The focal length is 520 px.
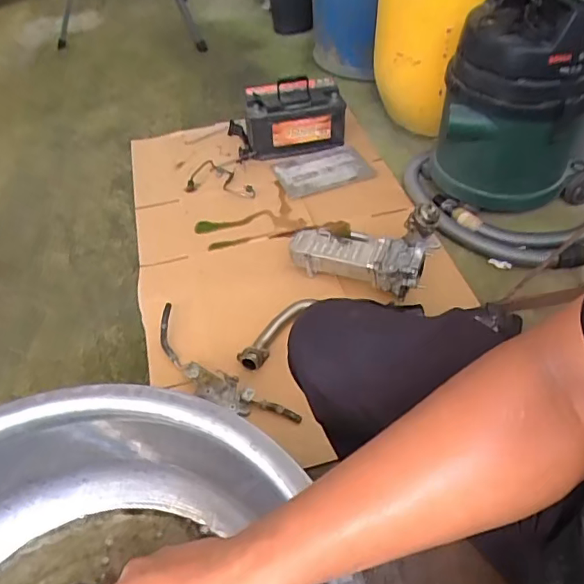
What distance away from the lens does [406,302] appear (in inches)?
49.31

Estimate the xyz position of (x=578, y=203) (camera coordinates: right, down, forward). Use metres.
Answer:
(0.818, -0.253, 1.494)

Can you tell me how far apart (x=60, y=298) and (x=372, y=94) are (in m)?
1.266

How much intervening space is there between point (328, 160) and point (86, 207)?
76.1 cm

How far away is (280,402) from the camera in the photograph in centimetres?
107.5

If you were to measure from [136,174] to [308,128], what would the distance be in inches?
22.03

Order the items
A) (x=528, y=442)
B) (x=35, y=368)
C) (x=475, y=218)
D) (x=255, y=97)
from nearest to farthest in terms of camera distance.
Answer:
(x=528, y=442) < (x=35, y=368) < (x=475, y=218) < (x=255, y=97)

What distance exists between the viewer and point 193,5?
7.706 ft

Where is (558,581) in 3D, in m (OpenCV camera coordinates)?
(0.185, 0.201, 0.363)

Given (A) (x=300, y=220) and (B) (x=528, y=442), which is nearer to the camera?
(B) (x=528, y=442)

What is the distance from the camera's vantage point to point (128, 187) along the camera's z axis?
1623 mm

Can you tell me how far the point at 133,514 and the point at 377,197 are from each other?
123.0 centimetres

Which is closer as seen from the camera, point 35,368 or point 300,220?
point 35,368

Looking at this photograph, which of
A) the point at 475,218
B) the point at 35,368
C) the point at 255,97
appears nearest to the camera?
the point at 35,368

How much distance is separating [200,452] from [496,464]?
0.321m

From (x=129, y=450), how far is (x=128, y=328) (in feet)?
2.411

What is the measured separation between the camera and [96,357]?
1.169 metres

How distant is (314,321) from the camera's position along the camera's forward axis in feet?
1.784

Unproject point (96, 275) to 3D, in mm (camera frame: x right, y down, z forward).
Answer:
(-513, -43, 1378)

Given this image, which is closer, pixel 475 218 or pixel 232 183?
pixel 475 218

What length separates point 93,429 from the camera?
1.798 ft

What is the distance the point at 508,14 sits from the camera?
3.994ft

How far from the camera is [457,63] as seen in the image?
4.107 feet
